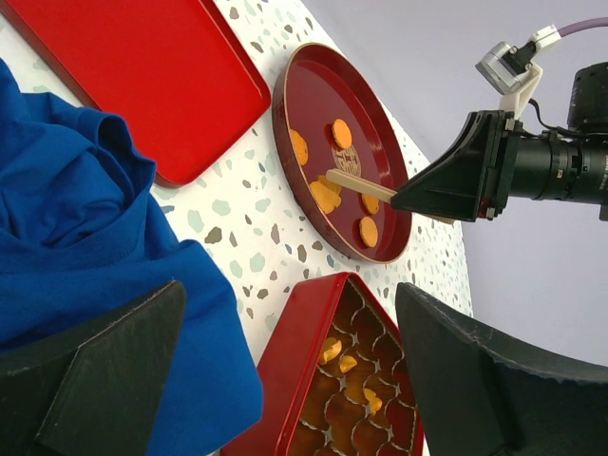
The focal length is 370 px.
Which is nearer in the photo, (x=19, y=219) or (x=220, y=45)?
(x=19, y=219)

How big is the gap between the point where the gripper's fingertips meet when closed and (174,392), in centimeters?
7.0

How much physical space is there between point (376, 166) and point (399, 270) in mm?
166

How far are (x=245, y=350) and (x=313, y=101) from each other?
36.5 cm

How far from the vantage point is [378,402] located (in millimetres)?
355

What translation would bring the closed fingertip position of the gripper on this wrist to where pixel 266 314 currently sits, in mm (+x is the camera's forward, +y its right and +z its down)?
(176, -30, 49)

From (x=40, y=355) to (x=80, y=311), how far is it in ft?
0.277

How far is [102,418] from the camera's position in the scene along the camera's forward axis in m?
0.087

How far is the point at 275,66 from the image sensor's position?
0.434 metres

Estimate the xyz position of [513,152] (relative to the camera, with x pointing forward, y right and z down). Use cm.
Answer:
(31.9, 17.7, -6.8)

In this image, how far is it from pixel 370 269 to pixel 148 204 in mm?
324

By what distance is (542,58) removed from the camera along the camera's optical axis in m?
0.622

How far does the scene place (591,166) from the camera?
0.319m

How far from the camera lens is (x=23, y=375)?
0.063m

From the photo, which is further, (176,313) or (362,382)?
(362,382)

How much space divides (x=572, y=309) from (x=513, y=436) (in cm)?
82.8

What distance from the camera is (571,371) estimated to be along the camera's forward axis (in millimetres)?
64

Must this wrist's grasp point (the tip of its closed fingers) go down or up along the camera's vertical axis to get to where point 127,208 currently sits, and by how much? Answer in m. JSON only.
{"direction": "up", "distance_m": 0.037}

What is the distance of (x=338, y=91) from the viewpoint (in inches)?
21.53

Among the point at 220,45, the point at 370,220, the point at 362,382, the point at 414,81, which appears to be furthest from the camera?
the point at 414,81

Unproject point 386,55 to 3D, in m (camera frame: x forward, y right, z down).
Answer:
(0.643, 0.133, -0.306)

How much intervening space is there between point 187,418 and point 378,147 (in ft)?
1.714

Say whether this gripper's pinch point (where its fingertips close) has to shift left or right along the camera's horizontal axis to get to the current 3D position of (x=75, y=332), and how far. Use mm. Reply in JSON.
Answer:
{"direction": "left", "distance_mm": 50}

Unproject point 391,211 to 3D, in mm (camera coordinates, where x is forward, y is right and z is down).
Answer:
(584, 129, -31)

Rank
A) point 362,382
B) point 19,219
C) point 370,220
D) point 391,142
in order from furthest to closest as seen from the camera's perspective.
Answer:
1. point 391,142
2. point 370,220
3. point 362,382
4. point 19,219

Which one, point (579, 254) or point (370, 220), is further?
point (579, 254)

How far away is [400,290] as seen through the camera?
143 millimetres
